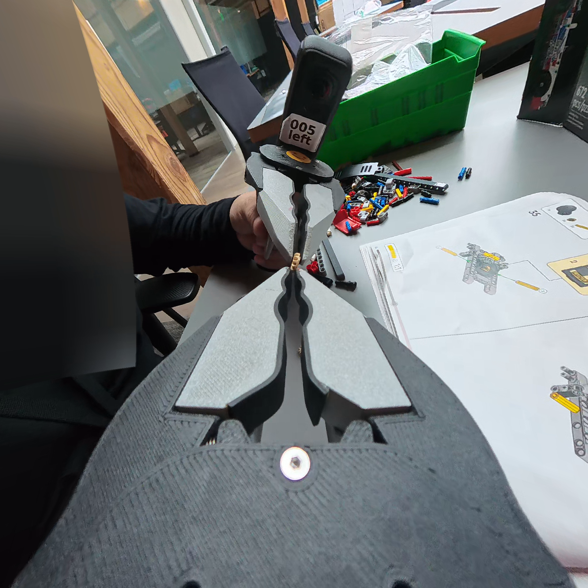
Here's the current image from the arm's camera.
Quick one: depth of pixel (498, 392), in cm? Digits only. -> 15.8
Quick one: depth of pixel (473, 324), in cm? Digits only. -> 19.3
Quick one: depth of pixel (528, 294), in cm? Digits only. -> 19.4
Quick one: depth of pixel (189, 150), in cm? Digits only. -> 434.7
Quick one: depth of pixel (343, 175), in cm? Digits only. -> 41.6
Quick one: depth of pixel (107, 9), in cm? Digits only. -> 296.3
